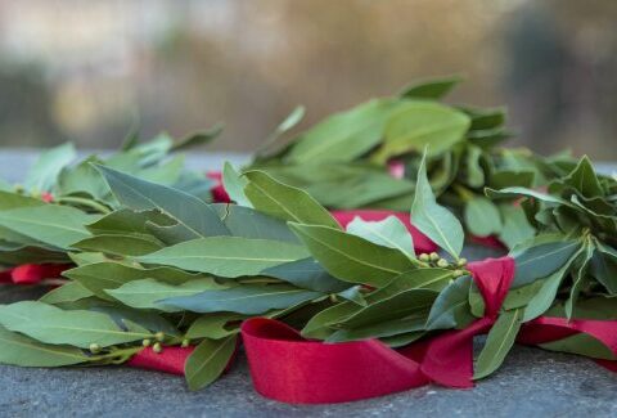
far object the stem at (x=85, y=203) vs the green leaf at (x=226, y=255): The stem
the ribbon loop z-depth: 0.633 metres
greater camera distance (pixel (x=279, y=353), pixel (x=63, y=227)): Pixel (x=63, y=227)
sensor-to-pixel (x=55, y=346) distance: 0.688 metres
